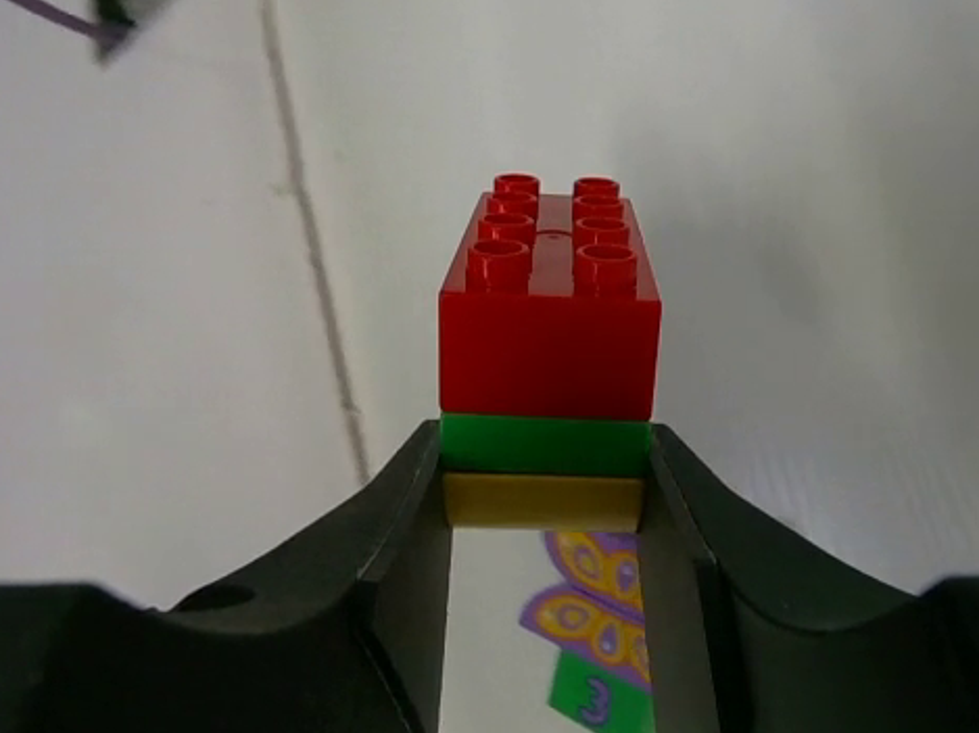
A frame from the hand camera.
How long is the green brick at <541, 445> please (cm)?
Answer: 3.1 centimetres
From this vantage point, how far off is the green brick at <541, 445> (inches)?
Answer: 4.9 inches
